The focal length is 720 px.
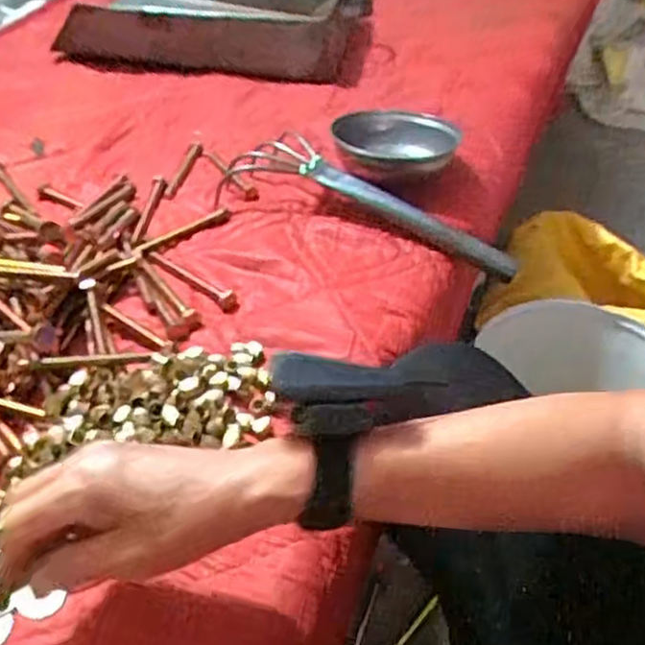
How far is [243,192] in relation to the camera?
74.5 centimetres

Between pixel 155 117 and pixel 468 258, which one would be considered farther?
pixel 155 117

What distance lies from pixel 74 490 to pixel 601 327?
79.4 cm

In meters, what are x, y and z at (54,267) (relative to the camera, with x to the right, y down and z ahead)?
(-0.204, -0.042, 0.555)

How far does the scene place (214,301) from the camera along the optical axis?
2.013 feet

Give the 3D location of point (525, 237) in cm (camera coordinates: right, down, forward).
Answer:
(33.0, -13.8, 116.3)

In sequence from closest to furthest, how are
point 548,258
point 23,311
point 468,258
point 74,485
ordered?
point 74,485
point 23,311
point 468,258
point 548,258

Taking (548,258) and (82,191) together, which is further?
(548,258)

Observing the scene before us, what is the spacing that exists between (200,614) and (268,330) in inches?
9.14

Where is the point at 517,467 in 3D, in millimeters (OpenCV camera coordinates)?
(100, 74, 371)

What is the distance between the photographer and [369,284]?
2.115ft

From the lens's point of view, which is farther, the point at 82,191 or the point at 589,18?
the point at 589,18

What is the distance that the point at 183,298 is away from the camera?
61.7cm

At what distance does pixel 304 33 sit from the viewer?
1021 millimetres

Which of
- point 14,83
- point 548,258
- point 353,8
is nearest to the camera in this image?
point 14,83

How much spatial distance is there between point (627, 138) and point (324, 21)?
4.431 feet

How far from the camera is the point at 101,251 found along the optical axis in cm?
61.6

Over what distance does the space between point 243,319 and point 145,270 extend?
10.3cm

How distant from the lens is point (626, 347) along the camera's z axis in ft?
3.29

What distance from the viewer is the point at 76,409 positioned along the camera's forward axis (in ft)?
1.64

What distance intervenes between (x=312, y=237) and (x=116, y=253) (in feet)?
0.60

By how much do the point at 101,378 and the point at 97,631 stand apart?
17.4 centimetres

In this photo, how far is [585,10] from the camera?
8.169ft
